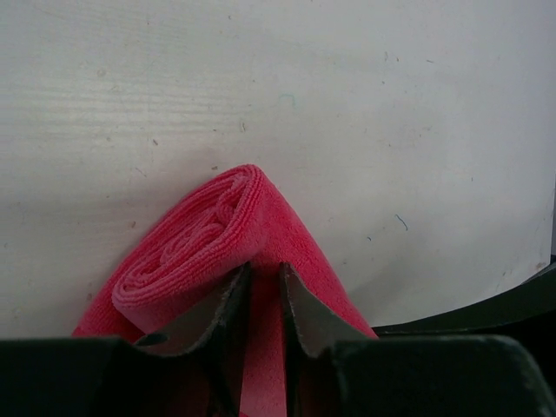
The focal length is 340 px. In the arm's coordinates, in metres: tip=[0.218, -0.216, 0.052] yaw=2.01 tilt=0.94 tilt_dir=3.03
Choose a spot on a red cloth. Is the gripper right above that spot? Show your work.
Red cloth: pixel (236, 221)
Going straight down, the gripper lands at: (218, 250)
Error right in the image ≈ -0.017 m, ignoring height (the point only appears right of the landing spot because of the viewpoint)
Error up in the image ≈ 0.022 m
Image right, in the arm's axes = (cos(yaw), sin(yaw)) = (cos(2.01), sin(2.01)) = (-0.425, 0.905)
Image up, in the arm's axes = (-sin(yaw), cos(yaw)) = (-0.905, -0.425)
Move = error right * image right + error up * image up = -0.017 * (-0.425, 0.905) + 0.022 * (-0.905, -0.425) = (-0.013, -0.025) m
New position = tip + move = (0.218, -0.216) + (-0.013, -0.025) = (0.205, -0.241) m
Distance to move = sqrt((-0.013)^2 + (-0.025)^2) = 0.028 m
Lined up (within 0.02 m)? 0.028 >= 0.02, so no
